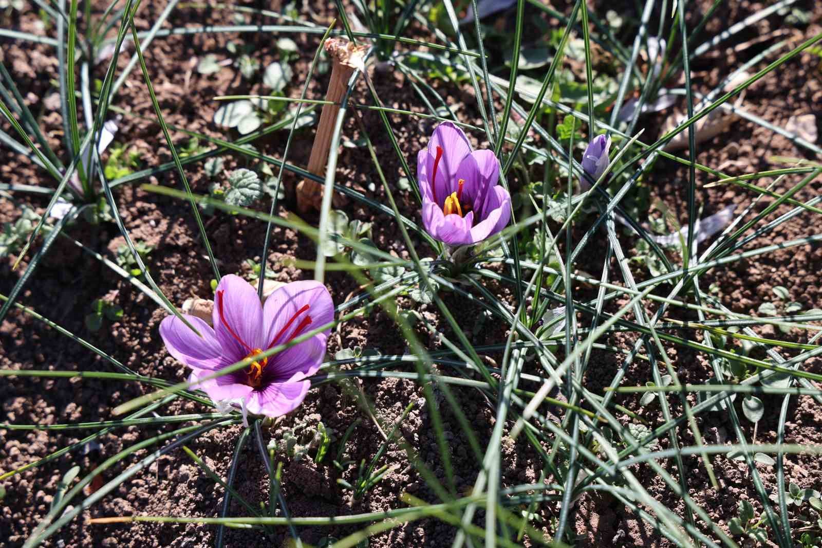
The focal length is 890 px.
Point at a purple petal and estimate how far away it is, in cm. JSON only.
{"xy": [238, 316], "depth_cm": 31.6}
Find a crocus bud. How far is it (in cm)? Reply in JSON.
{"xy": [595, 159], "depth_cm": 35.8}
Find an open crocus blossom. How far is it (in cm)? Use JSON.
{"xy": [253, 341], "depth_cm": 32.0}
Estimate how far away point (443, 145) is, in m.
0.327
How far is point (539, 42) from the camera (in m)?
0.455
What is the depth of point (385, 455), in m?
0.353
